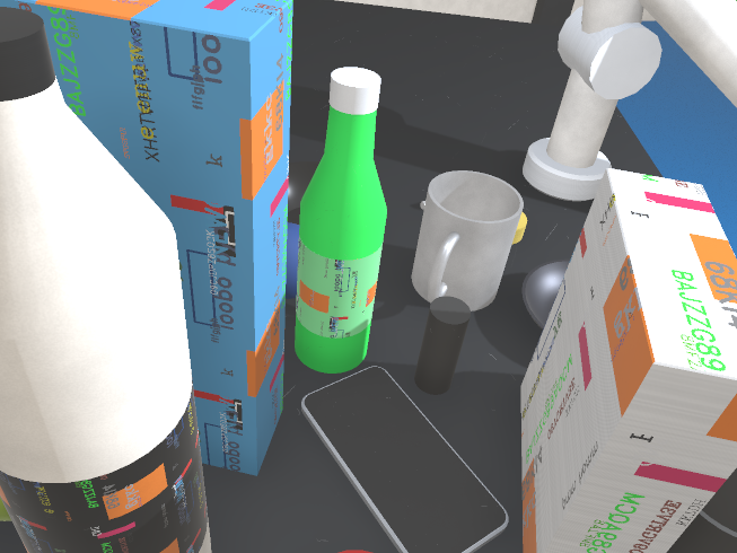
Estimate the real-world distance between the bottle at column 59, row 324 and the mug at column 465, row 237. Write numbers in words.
thirty-seven centimetres
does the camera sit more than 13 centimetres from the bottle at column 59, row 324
yes
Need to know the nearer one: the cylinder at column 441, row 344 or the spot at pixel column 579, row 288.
the spot at pixel column 579, row 288
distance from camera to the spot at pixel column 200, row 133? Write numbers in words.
twenty-six centimetres
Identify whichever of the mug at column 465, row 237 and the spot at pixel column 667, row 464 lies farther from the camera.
the mug at column 465, row 237
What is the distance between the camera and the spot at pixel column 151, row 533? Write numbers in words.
twenty-eight centimetres
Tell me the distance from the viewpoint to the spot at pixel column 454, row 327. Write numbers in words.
forty-four centimetres
